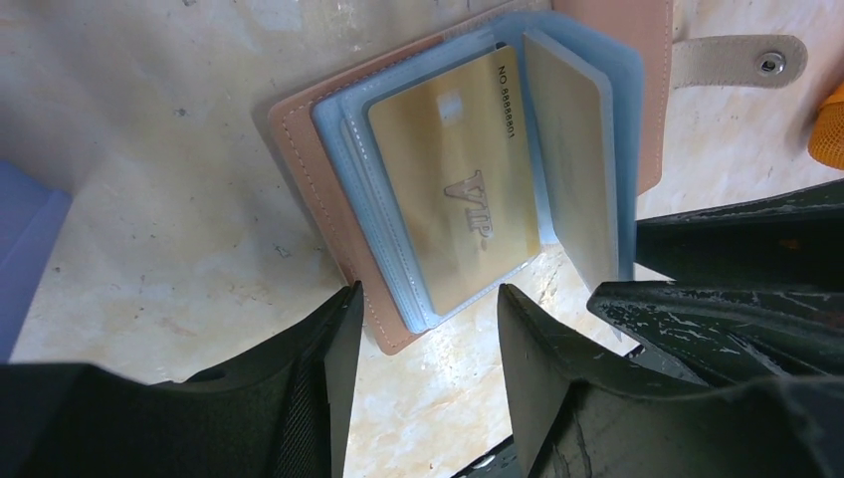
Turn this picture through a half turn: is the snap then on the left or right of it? Left
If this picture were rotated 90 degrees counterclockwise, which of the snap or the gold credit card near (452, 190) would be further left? The snap
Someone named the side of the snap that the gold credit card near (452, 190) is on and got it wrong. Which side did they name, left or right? Right
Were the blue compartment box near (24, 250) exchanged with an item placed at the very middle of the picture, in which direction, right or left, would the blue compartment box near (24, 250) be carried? Right
